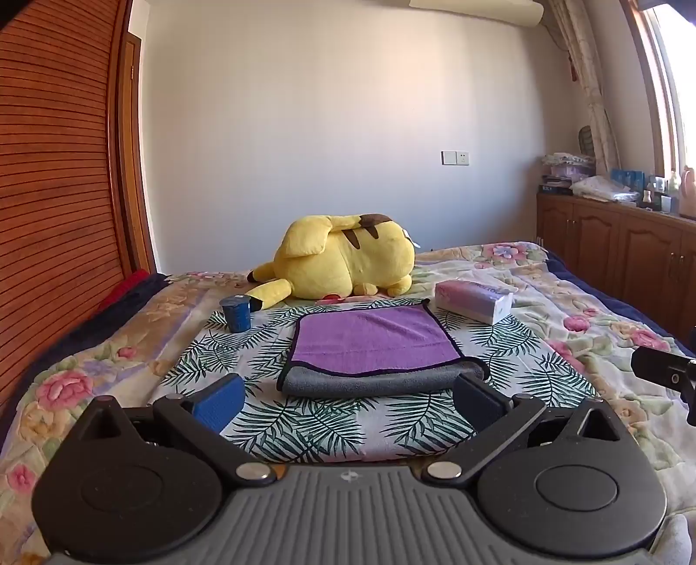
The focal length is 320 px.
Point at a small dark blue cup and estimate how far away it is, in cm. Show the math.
Location: (237, 313)
Endpoints: (236, 295), (240, 333)
Size in pixels = sqrt((240 - 236)**2 + (333 - 295)**2) = 38 px
Actual size ~ 8.0 cm
Depth = focal length * actual size / size in pixels = 320 * 8.0 / 38 = 67.4 cm
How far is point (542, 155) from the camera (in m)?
1.694
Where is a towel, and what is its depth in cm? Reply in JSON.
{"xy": [370, 343], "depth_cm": 57.3}
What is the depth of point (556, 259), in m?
1.061
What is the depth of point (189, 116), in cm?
154.8
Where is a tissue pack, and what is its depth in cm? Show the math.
Location: (474, 300)
Endpoints: (468, 318), (476, 282)
Size in pixels = sqrt((476 - 468)**2 + (318 - 282)**2) = 37 px
Actual size ~ 7.6 cm
Depth = focal length * actual size / size in pixels = 320 * 7.6 / 37 = 65.7 cm
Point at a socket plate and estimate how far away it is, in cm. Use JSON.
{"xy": [451, 157], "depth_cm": 172.0}
